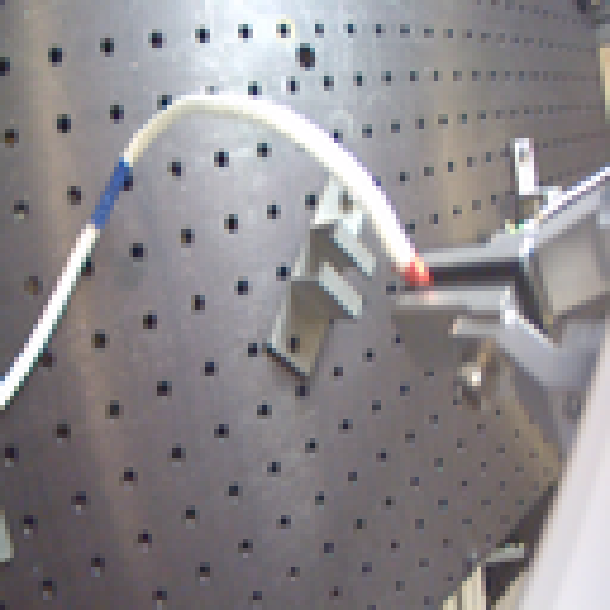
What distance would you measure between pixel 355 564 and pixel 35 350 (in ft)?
0.670

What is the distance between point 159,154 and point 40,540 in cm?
14.3

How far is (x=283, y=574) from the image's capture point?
10.30 inches

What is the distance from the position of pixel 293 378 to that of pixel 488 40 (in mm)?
268

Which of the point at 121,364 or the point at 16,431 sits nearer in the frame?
the point at 16,431

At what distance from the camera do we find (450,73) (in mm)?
339

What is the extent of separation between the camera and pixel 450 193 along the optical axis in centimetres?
33.8

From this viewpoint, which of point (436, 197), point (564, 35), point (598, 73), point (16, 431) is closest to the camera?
point (16, 431)

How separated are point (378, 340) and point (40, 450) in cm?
19.3

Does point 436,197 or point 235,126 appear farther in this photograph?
point 436,197

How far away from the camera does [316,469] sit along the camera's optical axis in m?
0.274

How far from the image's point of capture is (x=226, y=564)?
24.2cm

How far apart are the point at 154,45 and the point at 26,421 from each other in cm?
15.4

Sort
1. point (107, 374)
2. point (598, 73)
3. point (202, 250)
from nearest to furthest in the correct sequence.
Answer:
point (107, 374)
point (202, 250)
point (598, 73)

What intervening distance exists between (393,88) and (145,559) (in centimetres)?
25.1

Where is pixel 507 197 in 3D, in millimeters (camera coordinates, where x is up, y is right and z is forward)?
(67, 159, 379)

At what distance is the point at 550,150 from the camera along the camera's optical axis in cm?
42.5

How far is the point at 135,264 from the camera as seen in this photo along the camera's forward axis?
0.216 m

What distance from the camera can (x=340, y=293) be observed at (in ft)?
0.808

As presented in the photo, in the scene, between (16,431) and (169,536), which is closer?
(16,431)

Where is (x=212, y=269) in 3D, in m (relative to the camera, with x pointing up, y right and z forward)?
(0.014, -0.047, 0.238)

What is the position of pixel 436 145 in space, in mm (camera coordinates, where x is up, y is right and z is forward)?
(84, 86, 329)

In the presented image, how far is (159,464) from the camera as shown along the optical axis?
0.730 feet
